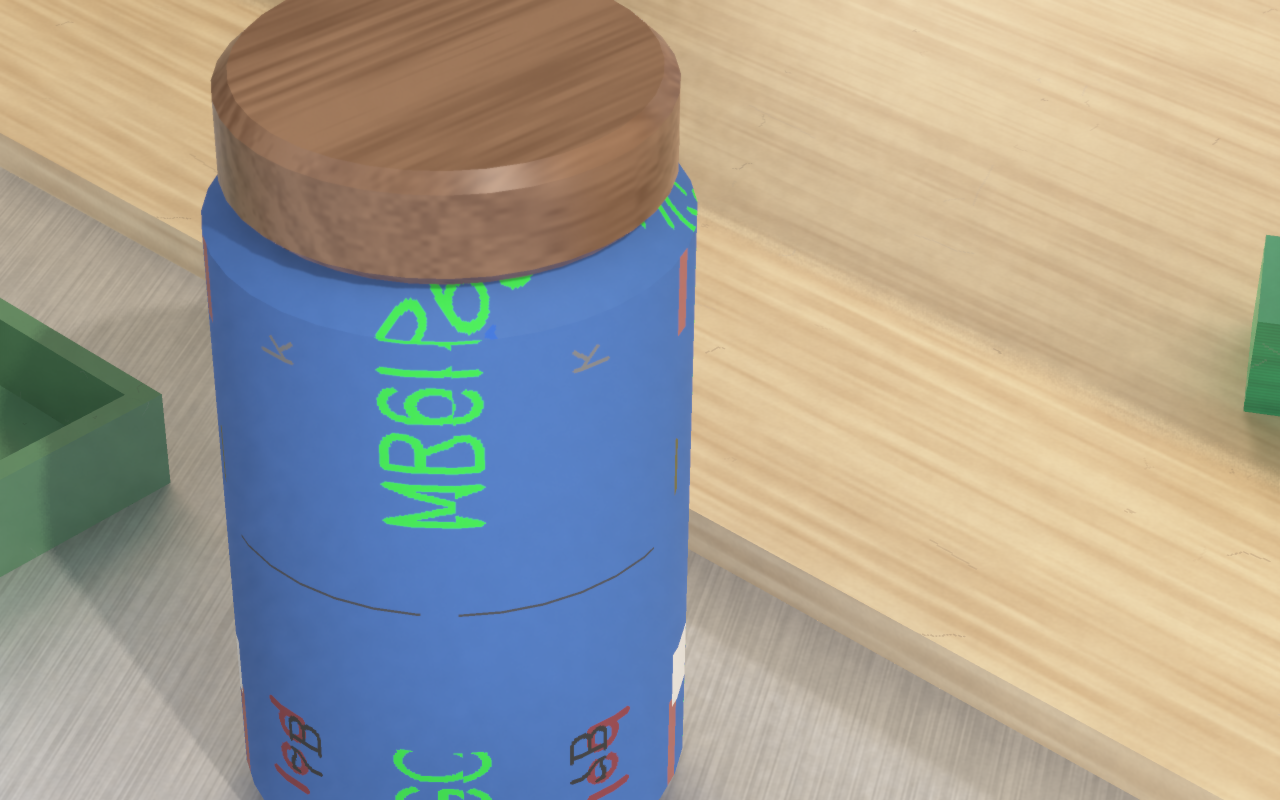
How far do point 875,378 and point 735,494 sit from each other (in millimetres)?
40

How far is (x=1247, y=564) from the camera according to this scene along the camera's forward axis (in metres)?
0.435

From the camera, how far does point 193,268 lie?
0.513m

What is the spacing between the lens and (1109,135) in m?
0.544

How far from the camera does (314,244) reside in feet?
1.088

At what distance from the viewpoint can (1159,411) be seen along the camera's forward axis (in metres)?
0.469

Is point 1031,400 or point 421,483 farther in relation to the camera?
point 1031,400

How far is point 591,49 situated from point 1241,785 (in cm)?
13.7

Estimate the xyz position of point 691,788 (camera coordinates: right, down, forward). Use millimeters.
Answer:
(7, 54, 404)

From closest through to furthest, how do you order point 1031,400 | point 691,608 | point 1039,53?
1. point 691,608
2. point 1031,400
3. point 1039,53

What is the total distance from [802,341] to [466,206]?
0.547 ft

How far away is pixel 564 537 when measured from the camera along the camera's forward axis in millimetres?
352

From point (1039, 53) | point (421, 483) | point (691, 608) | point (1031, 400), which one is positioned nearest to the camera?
point (421, 483)

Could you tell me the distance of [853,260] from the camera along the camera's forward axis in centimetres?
50.6

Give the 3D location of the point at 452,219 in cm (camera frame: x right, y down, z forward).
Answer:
(-2.1, -2.0, 32.5)

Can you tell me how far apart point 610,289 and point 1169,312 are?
0.593 ft

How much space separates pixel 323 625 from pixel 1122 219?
21.1cm

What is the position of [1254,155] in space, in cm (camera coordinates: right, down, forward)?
(11.4, -4.6, 53.8)

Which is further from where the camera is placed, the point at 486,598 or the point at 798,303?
the point at 798,303

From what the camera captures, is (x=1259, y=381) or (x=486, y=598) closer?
(x=486, y=598)

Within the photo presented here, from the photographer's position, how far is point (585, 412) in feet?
1.127

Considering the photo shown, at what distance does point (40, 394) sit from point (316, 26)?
0.139m

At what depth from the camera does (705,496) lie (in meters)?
0.448
